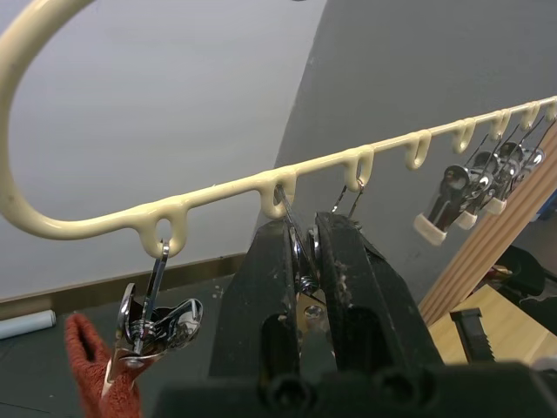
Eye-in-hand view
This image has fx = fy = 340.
Could you estimate how far pixel <275, 256> is from the camera in millimetres?
Approx. 80 millimeters
Is pixel <345, 225> farther from the camera than pixel <262, 300>?
Yes
the camera and pixel <30, 214> less than 200 millimeters apart?
Yes
Pixel <459, 125> and pixel <287, 131>: distance in millimetres?
Approx. 861 millimeters
Distance of pixel <275, 256> relative to pixel <281, 193> in millimetres?
Approx. 36 millimeters
Is distance camera to pixel <459, 125> smaller than 400 millimeters?
Yes
What's the range from the camera to pixel <287, 131> in millimetres?
Approx. 1018 millimeters
Camera distance of pixel <281, 193> in millimetres?
Approx. 112 millimeters
